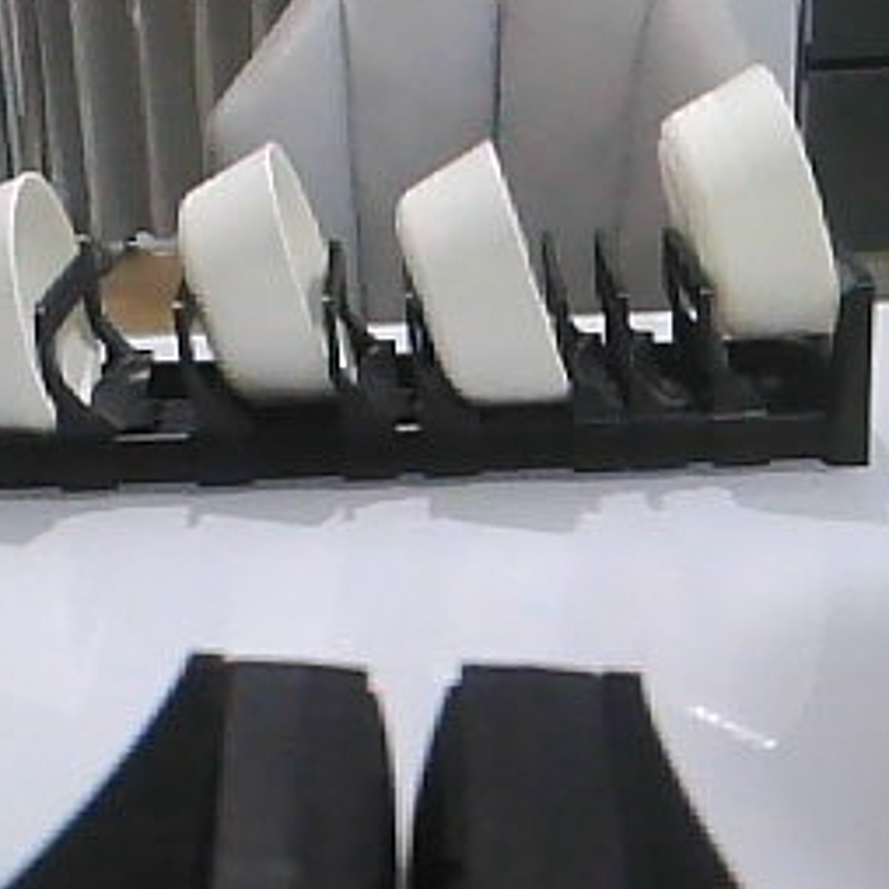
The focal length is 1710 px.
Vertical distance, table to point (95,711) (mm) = 0
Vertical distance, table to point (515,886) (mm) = 213
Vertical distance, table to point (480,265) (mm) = 92
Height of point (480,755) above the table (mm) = 214
